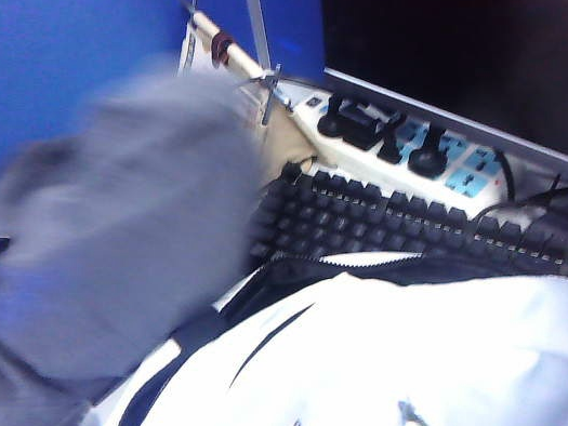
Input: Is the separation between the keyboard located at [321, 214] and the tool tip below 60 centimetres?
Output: Yep.
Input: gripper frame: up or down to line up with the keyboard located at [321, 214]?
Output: Down.
